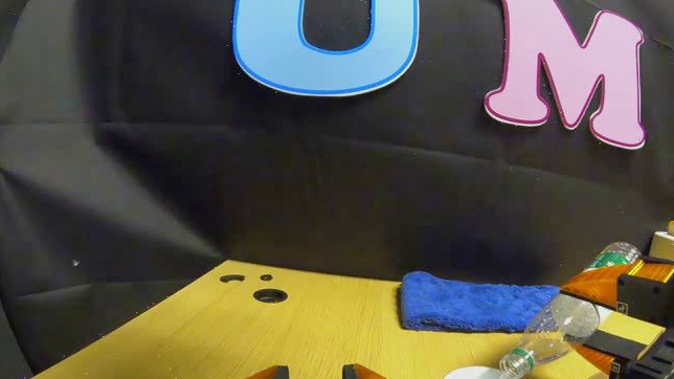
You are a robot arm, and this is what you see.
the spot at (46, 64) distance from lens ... 40 cm
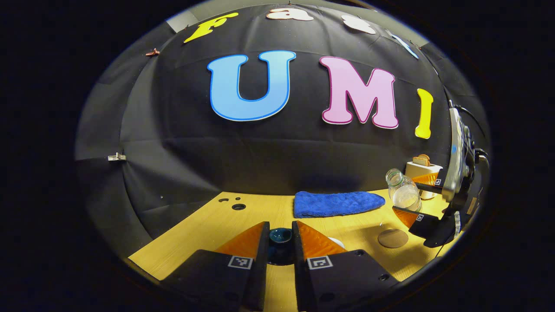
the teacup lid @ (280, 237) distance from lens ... 11 cm
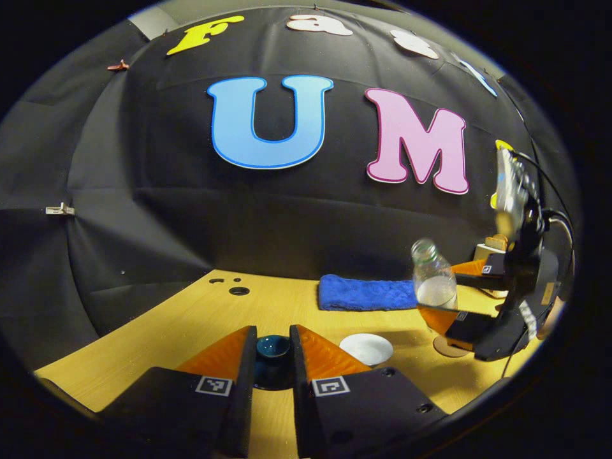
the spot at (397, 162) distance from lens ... 46 cm
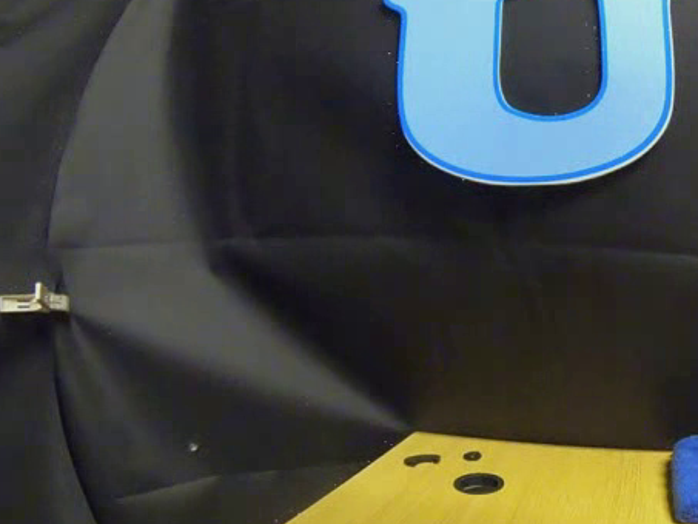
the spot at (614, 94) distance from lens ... 41 cm
